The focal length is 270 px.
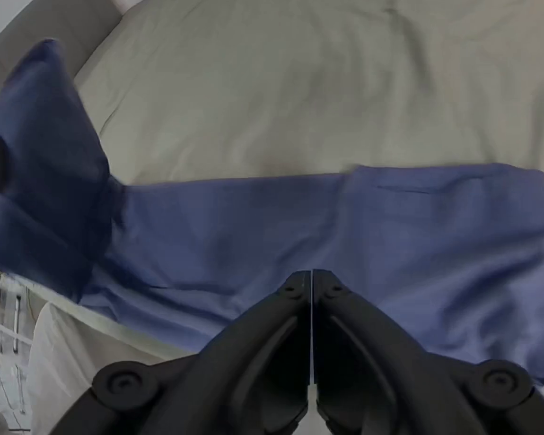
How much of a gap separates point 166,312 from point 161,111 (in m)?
0.28

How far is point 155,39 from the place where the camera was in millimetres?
512

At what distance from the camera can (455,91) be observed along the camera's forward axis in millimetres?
202

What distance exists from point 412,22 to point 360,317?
36.5cm

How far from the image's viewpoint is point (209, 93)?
1.097 ft

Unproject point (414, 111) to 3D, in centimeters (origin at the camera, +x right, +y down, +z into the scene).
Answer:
(13.4, -9.6, 21.3)

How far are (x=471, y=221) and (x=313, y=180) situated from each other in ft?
0.44

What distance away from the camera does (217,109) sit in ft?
1.03

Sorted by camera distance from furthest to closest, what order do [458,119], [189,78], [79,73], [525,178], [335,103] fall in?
[79,73] > [189,78] > [335,103] > [458,119] > [525,178]

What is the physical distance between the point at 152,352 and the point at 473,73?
1.439 ft

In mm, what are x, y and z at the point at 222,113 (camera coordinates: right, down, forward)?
(-63, -124, 308)

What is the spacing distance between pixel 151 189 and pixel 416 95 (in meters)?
0.31

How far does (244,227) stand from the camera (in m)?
0.24

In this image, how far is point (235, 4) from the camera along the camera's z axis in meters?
0.43

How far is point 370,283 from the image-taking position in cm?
17.7

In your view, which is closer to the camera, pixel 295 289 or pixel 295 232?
pixel 295 289

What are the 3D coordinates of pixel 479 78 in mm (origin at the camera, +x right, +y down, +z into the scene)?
(216, -137, 195)

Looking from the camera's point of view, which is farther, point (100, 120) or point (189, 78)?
point (100, 120)

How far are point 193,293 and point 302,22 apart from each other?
1.260 feet

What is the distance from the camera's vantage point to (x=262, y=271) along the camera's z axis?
0.706 ft

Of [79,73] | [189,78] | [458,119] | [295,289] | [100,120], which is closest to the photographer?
[295,289]

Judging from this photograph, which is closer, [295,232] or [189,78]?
[295,232]

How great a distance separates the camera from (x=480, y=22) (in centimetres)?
21.2
